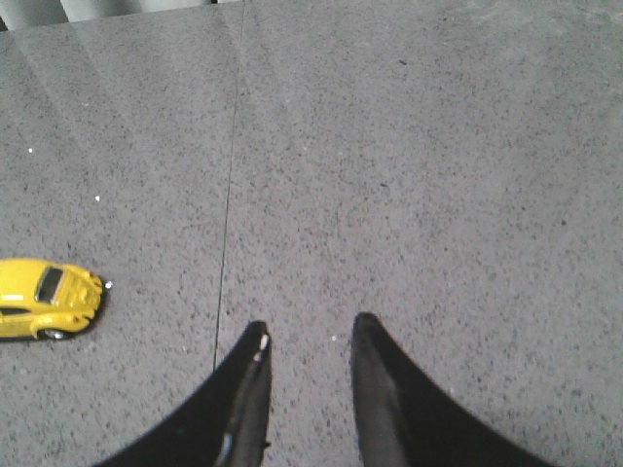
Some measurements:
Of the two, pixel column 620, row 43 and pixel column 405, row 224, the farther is pixel column 620, row 43.
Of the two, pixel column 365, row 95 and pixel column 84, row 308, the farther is pixel column 365, row 95.
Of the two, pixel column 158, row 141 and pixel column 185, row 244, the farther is pixel column 158, row 141.
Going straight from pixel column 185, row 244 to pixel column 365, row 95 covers 22.1 cm.
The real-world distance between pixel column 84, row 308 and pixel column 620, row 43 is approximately 52.4 cm.
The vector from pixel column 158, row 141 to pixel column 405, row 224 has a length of 24.0 cm.
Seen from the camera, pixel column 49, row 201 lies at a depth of 40.1 cm.
